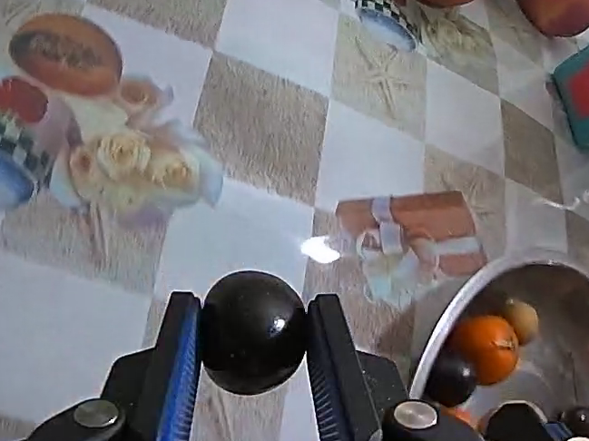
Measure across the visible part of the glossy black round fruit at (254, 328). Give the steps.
Actual span ≈ 2.8 cm
Opposite edges: (254, 270), (254, 395)
Span in the image = 395 − 270 = 125 px
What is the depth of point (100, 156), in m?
0.23
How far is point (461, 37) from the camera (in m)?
0.36
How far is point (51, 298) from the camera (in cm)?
20.2
